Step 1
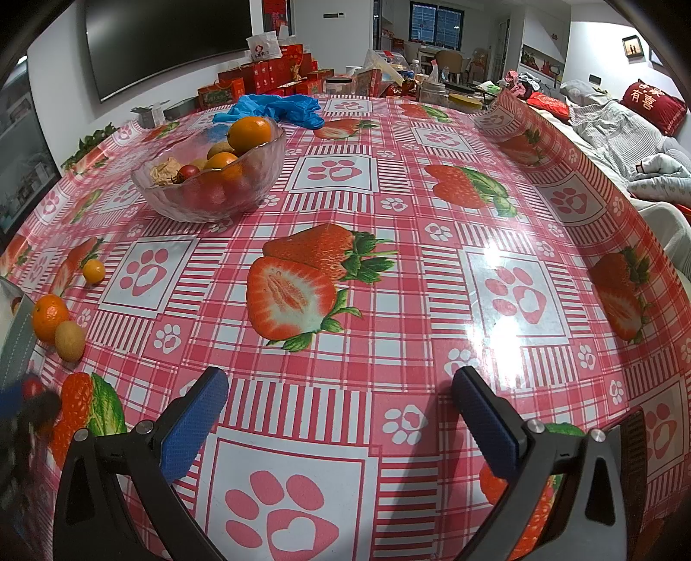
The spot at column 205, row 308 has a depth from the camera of 13.7 cm.
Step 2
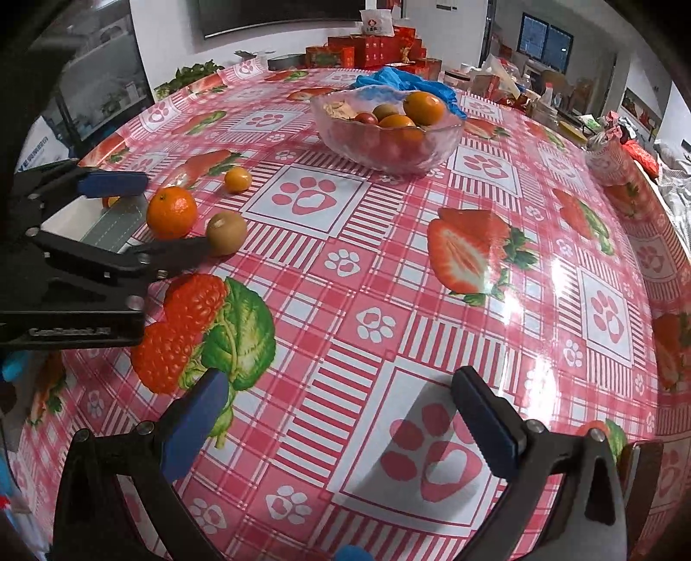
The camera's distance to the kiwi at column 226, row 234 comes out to 13.9 cm.
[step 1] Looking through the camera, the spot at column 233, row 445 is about 9.6 cm away.
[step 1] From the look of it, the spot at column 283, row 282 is 14.7 cm from the camera.
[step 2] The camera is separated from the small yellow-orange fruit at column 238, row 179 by 17.8 cm.
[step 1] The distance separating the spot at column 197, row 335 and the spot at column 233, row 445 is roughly 6.1 cm.
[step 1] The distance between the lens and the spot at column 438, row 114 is 35.1 cm.
